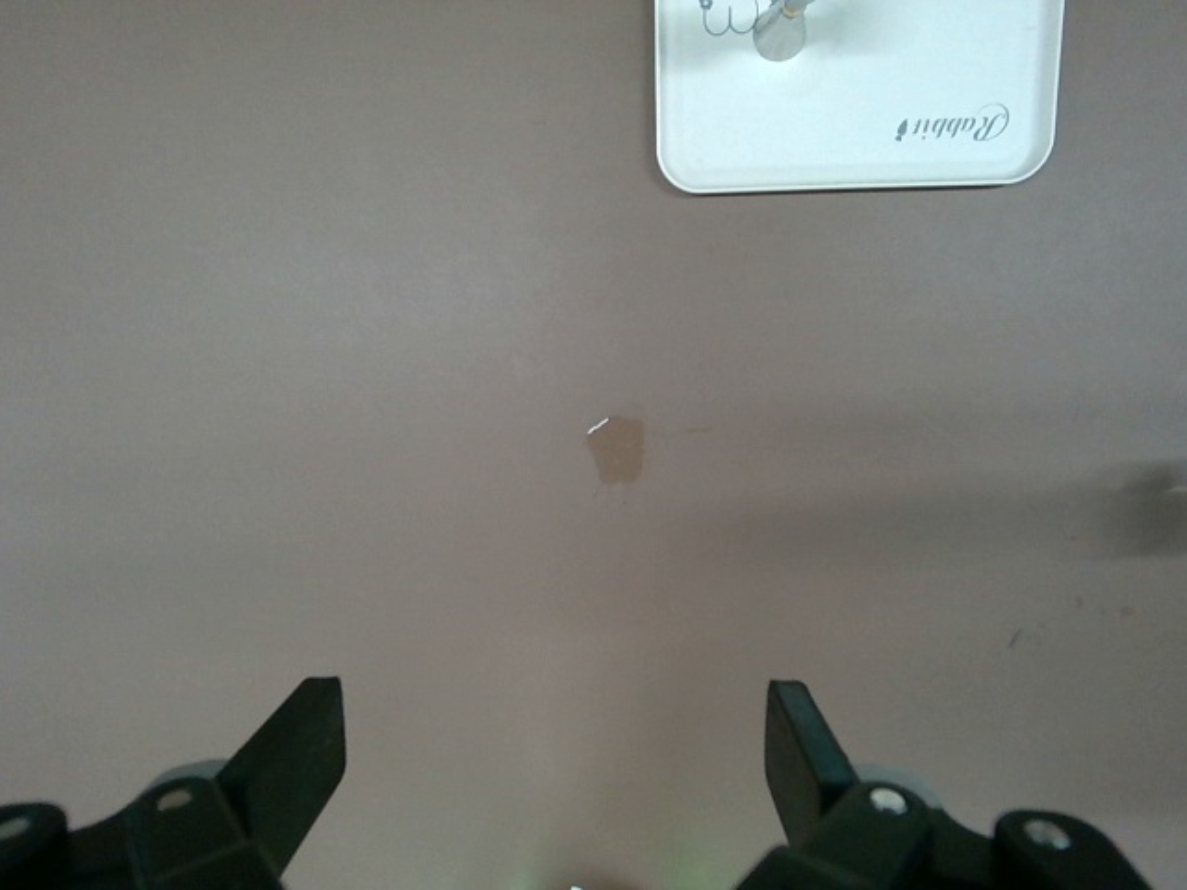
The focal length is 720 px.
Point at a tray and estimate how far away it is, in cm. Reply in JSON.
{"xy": [891, 158], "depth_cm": 56.8}
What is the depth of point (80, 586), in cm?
66.0
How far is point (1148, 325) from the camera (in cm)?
58.1
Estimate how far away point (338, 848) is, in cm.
69.3
